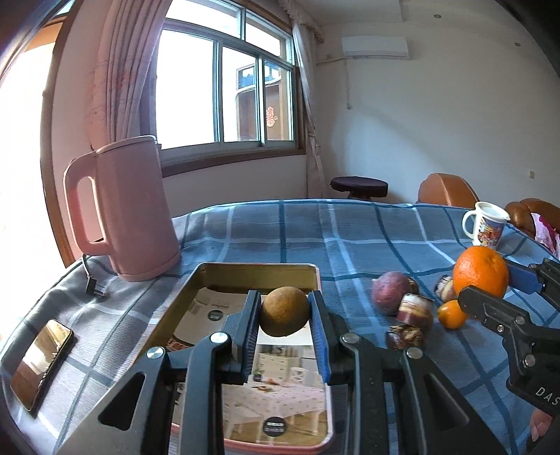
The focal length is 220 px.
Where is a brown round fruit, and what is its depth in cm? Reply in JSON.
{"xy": [284, 312], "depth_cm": 10.0}
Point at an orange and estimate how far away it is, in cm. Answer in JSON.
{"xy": [452, 316], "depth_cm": 17.4}
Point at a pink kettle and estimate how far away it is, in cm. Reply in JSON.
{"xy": [140, 244], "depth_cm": 29.1}
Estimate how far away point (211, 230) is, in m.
0.415
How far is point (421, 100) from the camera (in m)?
1.657
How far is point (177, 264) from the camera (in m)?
0.346
